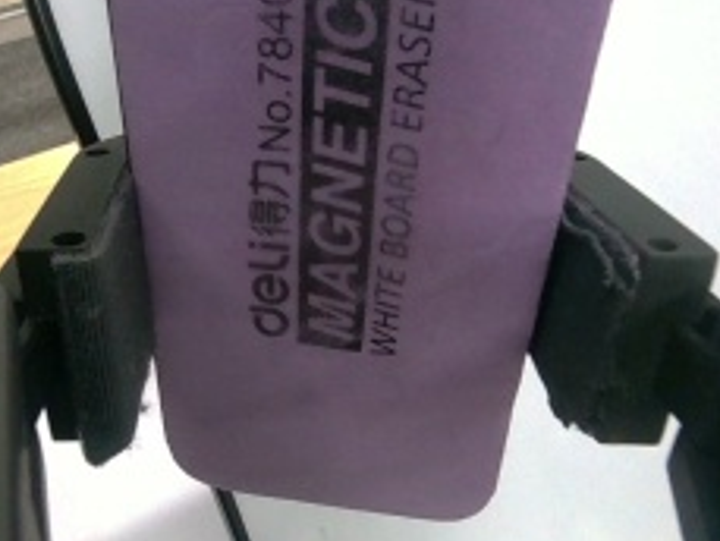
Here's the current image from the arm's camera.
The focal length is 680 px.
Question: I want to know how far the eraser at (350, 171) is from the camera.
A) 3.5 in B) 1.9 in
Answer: A)

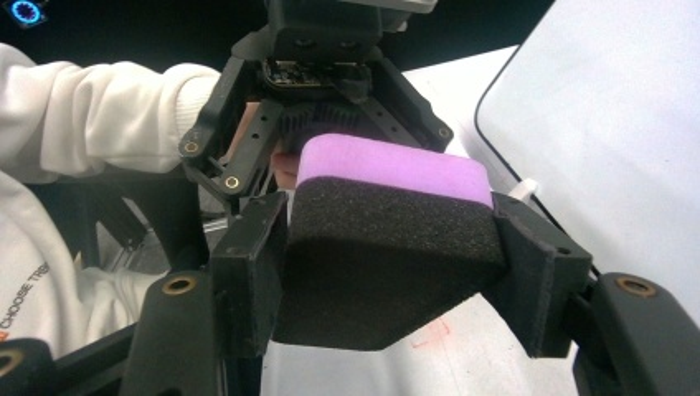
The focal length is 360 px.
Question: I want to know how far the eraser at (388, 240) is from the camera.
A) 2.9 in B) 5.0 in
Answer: A)

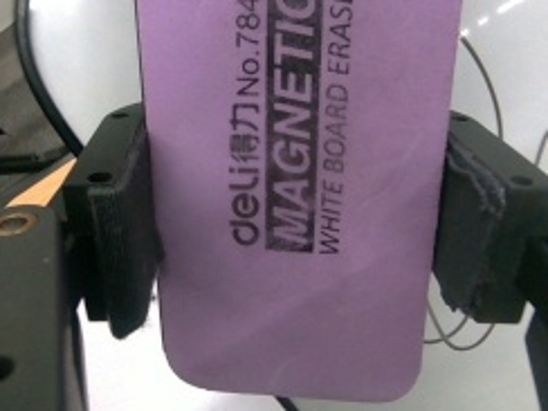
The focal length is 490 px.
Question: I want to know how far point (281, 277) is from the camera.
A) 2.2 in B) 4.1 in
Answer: B)

